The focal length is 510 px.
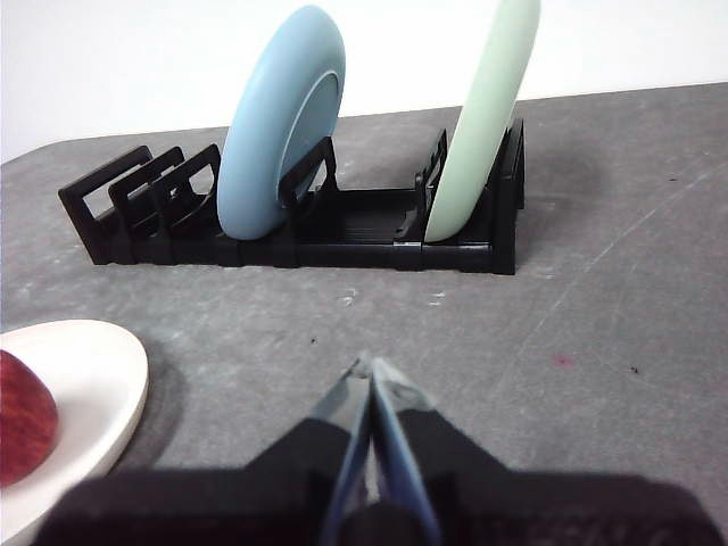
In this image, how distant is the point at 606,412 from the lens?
0.850 feet

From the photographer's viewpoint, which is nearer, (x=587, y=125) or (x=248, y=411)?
(x=248, y=411)

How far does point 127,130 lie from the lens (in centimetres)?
91.5

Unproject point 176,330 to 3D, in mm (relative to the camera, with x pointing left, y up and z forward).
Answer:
(147, -44, 384)

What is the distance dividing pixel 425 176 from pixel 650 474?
24.7 cm

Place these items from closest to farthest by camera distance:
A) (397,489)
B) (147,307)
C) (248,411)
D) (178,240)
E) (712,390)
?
1. (397,489)
2. (712,390)
3. (248,411)
4. (147,307)
5. (178,240)

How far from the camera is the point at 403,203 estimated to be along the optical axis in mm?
481

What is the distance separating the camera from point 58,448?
30.2 centimetres

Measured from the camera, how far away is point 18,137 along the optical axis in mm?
976

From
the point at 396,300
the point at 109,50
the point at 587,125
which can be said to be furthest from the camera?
the point at 109,50

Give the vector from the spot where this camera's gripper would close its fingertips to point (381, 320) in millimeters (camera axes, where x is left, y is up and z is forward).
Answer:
(-6, -8, 220)

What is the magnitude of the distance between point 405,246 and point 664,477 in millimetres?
225

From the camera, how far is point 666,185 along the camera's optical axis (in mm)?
441

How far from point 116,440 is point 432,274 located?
0.764ft

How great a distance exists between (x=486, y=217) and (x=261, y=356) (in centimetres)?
19.4

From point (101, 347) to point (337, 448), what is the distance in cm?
32.1

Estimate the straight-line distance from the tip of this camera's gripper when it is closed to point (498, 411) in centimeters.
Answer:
16.0

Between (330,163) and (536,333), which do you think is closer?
(536,333)

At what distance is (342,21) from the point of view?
28.29 inches

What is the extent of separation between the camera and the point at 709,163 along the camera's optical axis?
1.517 feet

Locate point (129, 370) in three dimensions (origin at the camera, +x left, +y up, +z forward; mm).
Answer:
(154, -63, 326)

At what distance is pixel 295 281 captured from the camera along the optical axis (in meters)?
0.41

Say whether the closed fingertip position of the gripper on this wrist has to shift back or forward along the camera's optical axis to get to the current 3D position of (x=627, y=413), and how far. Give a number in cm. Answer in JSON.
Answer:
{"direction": "forward", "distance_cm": 12.3}

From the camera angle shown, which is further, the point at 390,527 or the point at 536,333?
the point at 536,333

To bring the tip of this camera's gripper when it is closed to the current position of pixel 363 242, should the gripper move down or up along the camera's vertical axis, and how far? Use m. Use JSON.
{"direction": "up", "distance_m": 0.049}

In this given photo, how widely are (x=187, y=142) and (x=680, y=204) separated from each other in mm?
692

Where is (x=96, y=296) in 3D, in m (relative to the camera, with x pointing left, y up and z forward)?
(0.241, -0.022, 0.448)
